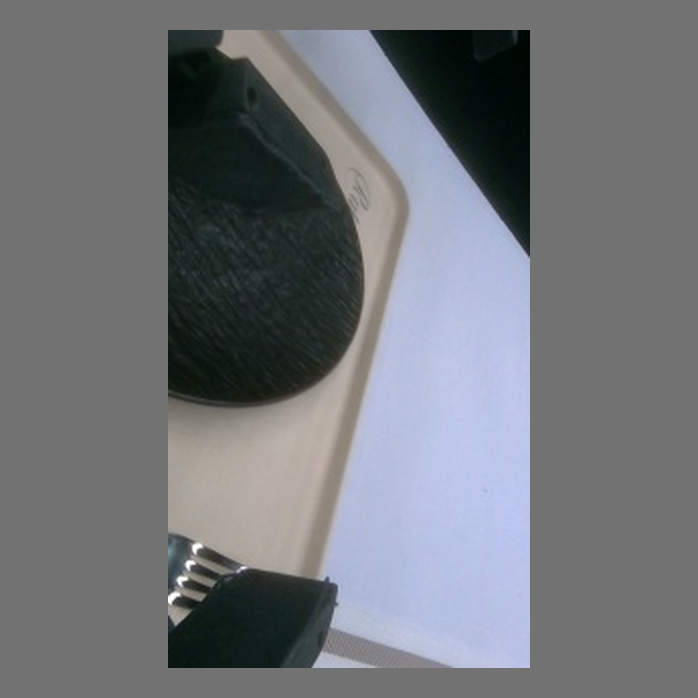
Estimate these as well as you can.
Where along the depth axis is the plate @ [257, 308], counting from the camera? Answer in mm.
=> 233
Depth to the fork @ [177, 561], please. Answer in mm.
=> 185
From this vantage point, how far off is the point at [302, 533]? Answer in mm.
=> 232
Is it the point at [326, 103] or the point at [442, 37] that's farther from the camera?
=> point at [442, 37]
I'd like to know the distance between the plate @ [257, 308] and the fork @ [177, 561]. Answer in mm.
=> 124
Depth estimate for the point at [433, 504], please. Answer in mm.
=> 324
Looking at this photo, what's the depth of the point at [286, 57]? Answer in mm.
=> 326
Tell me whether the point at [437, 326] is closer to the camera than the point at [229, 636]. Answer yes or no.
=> No.
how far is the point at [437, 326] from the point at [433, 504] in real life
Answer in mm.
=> 154
